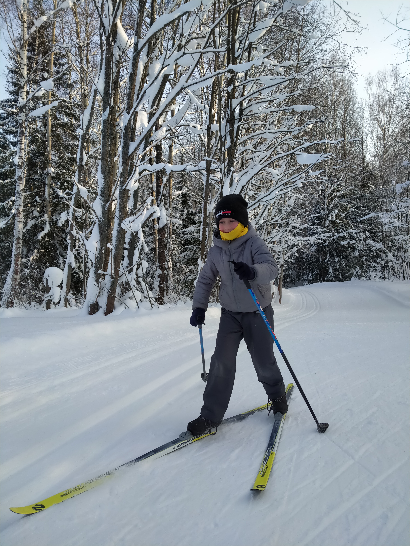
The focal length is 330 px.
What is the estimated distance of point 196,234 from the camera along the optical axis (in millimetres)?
19406

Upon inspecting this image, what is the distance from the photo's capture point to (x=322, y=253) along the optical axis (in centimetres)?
2753

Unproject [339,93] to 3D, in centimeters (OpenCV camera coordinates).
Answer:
(1028, -1367, 2514)

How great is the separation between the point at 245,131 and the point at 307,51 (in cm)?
287

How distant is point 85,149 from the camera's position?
10312mm

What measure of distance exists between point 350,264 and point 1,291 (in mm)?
25113

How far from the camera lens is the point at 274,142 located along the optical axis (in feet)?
30.4

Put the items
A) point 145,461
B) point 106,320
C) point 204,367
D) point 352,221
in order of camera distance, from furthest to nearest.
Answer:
1. point 352,221
2. point 106,320
3. point 204,367
4. point 145,461

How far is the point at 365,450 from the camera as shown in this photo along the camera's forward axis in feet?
7.17

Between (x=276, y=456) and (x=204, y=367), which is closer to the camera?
(x=276, y=456)

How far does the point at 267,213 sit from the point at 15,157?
8.85 metres

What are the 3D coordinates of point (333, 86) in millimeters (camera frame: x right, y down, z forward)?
(7846, -11388, 20094)

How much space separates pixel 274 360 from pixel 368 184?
30.2 metres

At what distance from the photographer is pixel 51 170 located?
13805mm

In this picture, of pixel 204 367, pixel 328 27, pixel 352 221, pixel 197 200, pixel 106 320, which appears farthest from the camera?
pixel 352 221

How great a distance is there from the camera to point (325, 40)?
7305 millimetres

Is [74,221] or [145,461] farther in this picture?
[74,221]

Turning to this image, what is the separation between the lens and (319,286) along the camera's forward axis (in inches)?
878

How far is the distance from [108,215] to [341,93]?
25933mm

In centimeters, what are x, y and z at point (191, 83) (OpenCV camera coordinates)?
(-21, -289, 502)

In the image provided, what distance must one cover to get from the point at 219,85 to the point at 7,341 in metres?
7.42

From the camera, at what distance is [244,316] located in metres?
2.61

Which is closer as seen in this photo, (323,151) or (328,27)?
(328,27)
